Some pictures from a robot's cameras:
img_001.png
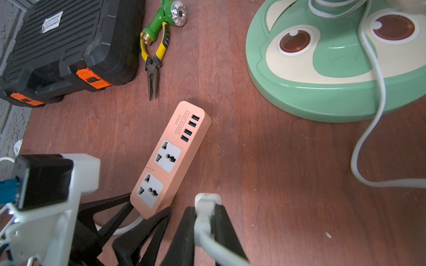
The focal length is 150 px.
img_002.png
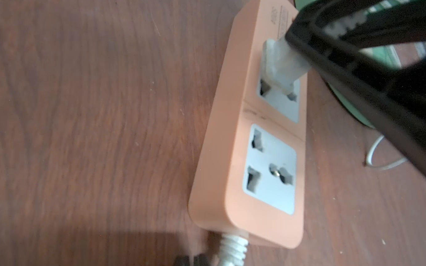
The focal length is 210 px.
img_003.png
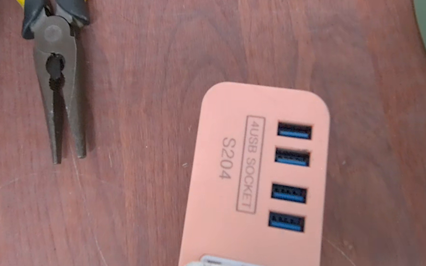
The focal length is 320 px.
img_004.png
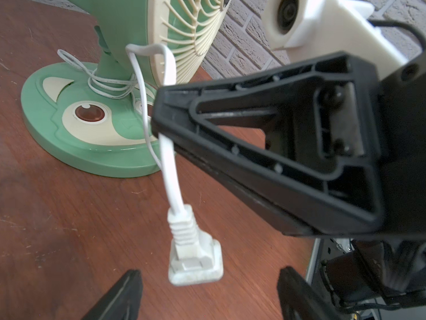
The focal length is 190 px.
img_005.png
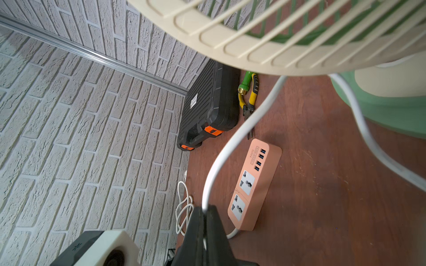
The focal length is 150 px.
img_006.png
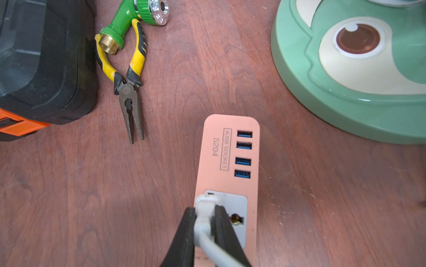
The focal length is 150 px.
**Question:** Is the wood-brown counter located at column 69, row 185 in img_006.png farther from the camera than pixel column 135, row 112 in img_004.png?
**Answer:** no

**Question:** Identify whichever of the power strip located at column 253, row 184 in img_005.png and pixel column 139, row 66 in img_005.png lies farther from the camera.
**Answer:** pixel column 139, row 66 in img_005.png

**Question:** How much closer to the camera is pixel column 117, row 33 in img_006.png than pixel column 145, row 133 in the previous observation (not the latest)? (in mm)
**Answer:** 499

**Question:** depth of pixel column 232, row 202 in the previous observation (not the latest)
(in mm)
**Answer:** 306

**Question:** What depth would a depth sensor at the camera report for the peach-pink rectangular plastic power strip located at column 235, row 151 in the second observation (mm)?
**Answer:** 90

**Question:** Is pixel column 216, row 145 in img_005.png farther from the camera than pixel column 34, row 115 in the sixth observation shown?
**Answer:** yes

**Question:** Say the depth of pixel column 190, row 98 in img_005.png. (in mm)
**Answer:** 668

